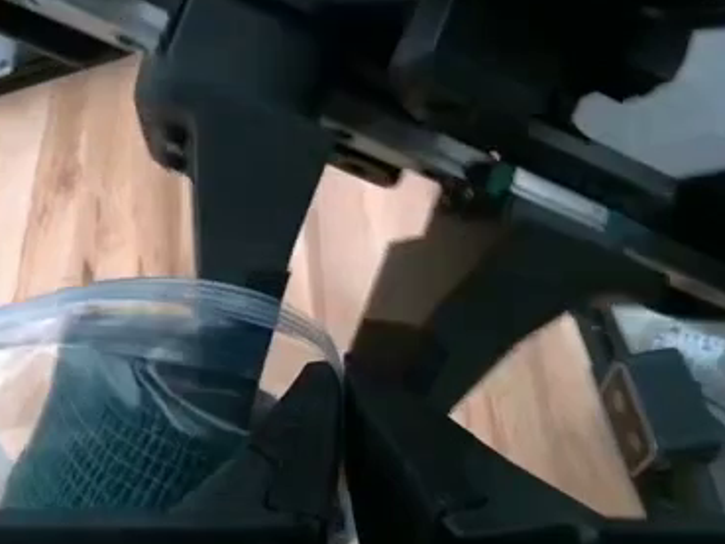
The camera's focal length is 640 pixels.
Prompt: Find the real distance, not the image one, between the surface at (69, 462) and the surface at (482, 480). Measure in m. Return JSON.
Response: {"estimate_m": 0.08}

Prompt: the depth at the surface at (712, 177), in m? Return JSON.
Response: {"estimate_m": 0.13}

Prompt: Roughly how far is the surface at (604, 458) from the surface at (443, 399) in the actual scene, in m? Return JSON.
Response: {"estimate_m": 0.23}

Prompt: Tell me how far it is between the surface at (712, 177) and the surface at (350, 307). Measure in m. Return JSON.
Response: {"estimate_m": 0.28}

Prompt: Relative to the camera, is the surface at (674, 505) farther off than the surface at (350, 307)? Return JSON.
Response: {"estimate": false}

